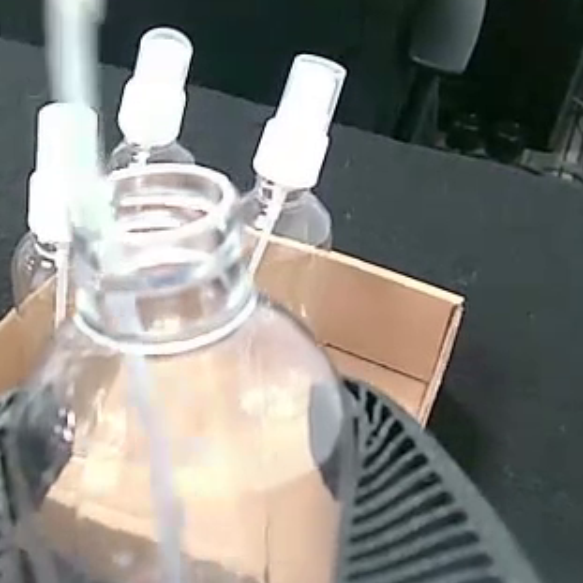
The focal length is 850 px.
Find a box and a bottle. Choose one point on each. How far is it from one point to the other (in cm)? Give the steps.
Box: at (383, 327), depth ≈ 36.0 cm
Bottle: at (179, 445), depth ≈ 10.4 cm
Gap in the image plane ≈ 7.2 cm
Depth gap = 36.0 − 10.4 = 25.6 cm
Distance = √(gap in the image plane² + depth gap²) = √(7.2² + 25.6²) = 26.6 cm
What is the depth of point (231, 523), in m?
0.106
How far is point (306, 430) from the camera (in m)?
0.108
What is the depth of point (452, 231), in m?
0.424
